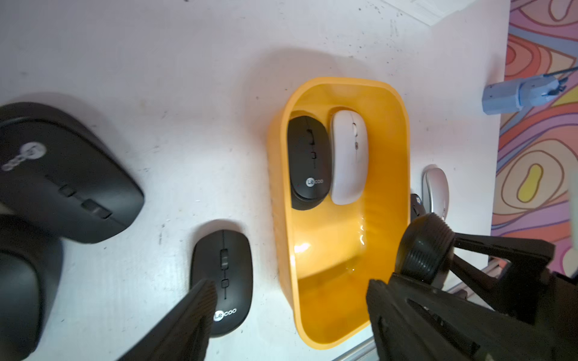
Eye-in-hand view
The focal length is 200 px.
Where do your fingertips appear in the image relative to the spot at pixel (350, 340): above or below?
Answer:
Above.
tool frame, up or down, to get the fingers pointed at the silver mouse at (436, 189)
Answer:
Down.
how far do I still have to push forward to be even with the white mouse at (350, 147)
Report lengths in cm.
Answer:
16.6 cm.
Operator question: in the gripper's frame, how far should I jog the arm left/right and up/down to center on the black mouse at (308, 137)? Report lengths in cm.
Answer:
2.0 cm to the right; 2.7 cm up.
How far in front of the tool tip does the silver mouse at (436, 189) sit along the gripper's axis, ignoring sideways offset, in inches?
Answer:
9.6 in.
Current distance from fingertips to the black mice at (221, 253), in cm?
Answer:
11.1 cm.
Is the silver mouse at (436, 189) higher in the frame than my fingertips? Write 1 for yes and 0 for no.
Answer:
1.
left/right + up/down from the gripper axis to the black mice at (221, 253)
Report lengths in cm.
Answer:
6.2 cm to the left; 5.5 cm down.
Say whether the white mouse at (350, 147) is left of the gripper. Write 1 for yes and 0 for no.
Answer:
0
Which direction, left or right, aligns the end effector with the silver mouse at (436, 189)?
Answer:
Right.
